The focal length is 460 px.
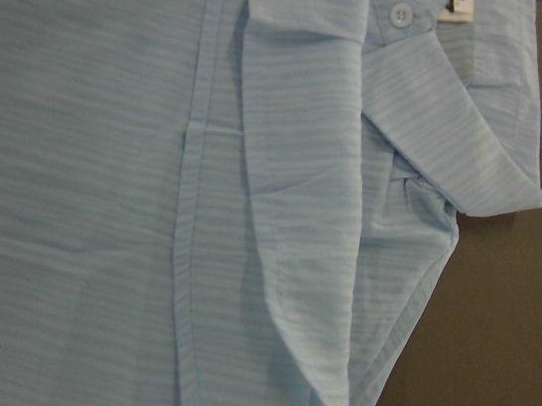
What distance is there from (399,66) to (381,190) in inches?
2.55

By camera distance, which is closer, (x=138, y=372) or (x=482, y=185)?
(x=138, y=372)

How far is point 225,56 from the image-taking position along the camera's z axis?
0.710 ft

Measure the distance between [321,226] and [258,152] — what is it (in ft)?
0.149

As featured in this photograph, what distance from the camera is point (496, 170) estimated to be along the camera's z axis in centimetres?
23.1

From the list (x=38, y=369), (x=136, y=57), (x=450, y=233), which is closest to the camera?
(x=38, y=369)

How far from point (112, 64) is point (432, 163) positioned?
0.159 meters

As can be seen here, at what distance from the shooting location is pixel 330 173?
21.9cm

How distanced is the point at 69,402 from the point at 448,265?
180 mm

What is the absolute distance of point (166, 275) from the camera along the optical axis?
19.9 centimetres

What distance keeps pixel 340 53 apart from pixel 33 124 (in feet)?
0.481

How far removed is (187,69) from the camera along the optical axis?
21.2cm

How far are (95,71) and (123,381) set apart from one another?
134mm

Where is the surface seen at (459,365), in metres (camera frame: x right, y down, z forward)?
(0.090, 0.078, 0.222)

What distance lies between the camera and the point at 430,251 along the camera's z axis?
0.741ft

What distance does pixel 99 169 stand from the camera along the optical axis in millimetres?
198

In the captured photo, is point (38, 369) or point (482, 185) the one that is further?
point (482, 185)

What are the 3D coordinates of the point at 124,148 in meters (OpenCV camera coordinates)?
(-0.065, -0.024, 0.202)

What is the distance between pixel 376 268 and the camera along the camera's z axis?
0.720 feet

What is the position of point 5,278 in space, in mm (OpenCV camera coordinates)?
(-108, 31, 185)

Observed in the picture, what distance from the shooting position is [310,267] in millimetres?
212

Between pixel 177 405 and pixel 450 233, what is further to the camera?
pixel 450 233

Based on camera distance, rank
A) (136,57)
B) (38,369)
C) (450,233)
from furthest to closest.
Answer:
(450,233) > (136,57) > (38,369)
